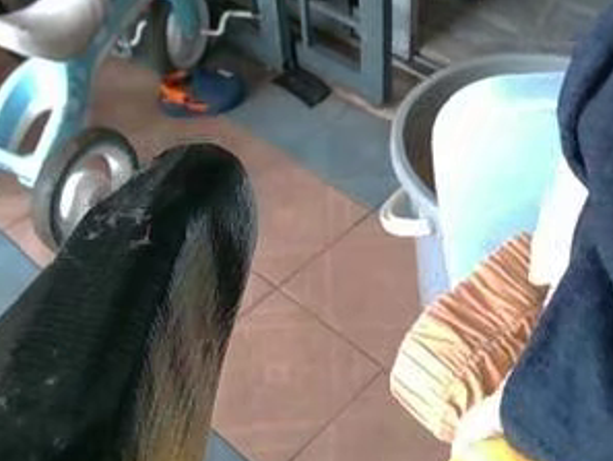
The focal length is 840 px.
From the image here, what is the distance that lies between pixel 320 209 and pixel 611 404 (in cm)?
97.4

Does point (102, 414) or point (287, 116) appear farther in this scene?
point (287, 116)

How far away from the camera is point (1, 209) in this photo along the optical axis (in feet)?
3.96

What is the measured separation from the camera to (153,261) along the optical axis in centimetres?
7.3

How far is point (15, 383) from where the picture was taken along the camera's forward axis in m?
0.06

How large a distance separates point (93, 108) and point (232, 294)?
129.3 cm

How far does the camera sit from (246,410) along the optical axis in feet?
3.20

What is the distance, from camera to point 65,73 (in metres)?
1.11

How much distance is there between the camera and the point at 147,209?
0.08 metres

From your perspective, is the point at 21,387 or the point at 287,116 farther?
the point at 287,116

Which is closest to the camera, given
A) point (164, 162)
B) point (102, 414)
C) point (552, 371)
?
point (102, 414)

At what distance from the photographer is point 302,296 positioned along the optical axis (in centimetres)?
106.3

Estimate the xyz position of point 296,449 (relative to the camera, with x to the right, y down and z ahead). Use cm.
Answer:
(-0.9, 23.3, 93.9)

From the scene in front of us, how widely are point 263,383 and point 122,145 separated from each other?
365 mm

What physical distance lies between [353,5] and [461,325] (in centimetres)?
103.9

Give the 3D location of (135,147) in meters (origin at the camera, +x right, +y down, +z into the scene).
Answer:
(-0.251, -0.125, 1.264)

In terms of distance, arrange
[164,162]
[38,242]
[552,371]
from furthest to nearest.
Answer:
[38,242], [552,371], [164,162]

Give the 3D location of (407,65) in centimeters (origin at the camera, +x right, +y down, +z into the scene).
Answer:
(16.1, -26.3, 130.6)

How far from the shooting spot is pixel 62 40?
108.6cm

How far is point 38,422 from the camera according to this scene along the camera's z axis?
0.201 feet

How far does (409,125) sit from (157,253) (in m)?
0.82

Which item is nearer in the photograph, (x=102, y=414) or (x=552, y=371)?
(x=102, y=414)

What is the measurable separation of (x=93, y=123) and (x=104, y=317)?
1.29 m
